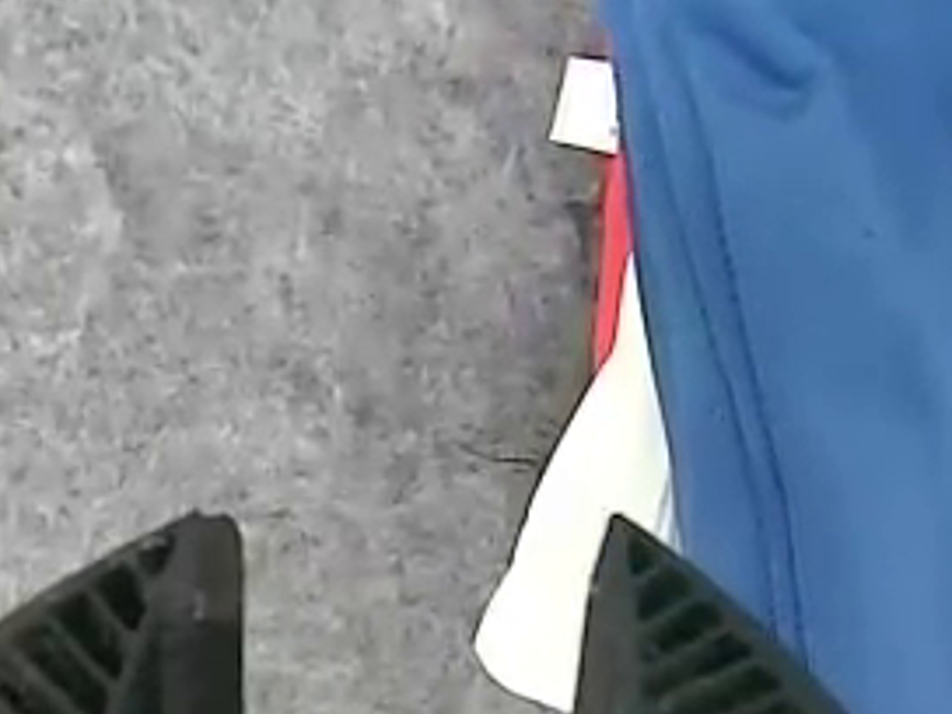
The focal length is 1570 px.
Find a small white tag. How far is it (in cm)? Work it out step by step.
Position in the image: (586, 124)
Edge pixels: (582, 149), (597, 60)
Apparent size = √((597 - 582)² + (149 - 60)²) = 90 px
Actual size ≈ 1.5 cm
Depth = focal length · actual size / apparent size = 1570 · 1.5 / 90 = 26.2 cm
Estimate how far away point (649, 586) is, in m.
0.125
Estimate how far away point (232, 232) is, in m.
0.263
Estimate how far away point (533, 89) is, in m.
0.265
